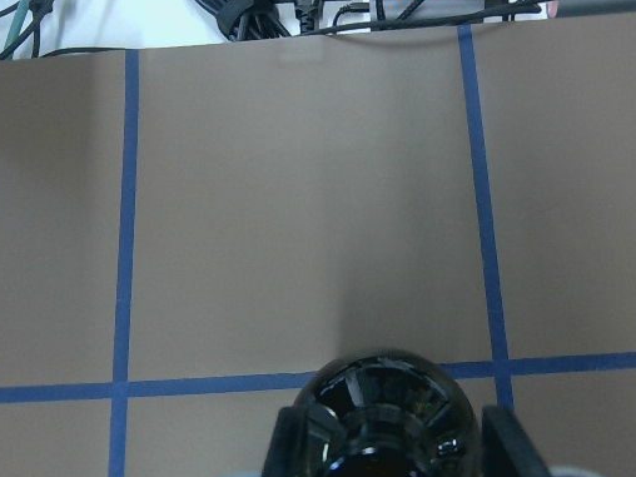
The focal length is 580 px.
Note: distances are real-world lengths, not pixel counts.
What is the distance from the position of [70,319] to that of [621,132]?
38.7 cm

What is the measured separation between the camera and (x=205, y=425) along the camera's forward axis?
0.36 metres

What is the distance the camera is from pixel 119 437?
36.9cm

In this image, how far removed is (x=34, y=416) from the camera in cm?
37.7

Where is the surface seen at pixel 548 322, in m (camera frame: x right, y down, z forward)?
(0.145, 0.053, 0.358)

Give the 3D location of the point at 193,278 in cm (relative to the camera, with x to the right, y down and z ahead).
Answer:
(-8.2, 2.6, 38.7)

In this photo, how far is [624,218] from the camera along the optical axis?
14.47 inches

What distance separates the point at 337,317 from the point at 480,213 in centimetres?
11.6

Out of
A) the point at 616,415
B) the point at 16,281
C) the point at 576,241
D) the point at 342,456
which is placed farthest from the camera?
the point at 16,281

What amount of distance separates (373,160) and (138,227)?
165 millimetres

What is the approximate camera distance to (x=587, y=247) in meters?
0.37

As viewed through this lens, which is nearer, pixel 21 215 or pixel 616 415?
pixel 616 415

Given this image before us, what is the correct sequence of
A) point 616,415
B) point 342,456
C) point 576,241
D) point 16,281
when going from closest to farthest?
point 342,456 → point 616,415 → point 576,241 → point 16,281

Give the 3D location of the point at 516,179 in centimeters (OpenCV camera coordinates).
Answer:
(13.3, -3.9, 38.0)

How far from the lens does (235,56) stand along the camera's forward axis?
41.9cm

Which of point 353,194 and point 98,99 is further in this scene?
point 98,99

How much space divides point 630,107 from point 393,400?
1.022 feet

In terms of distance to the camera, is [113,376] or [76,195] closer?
[113,376]

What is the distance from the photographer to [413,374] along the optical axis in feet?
0.63

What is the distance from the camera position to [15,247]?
0.40 metres

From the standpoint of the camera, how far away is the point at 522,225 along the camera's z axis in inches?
14.68

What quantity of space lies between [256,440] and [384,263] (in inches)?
5.34

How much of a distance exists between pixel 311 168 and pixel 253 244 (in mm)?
65
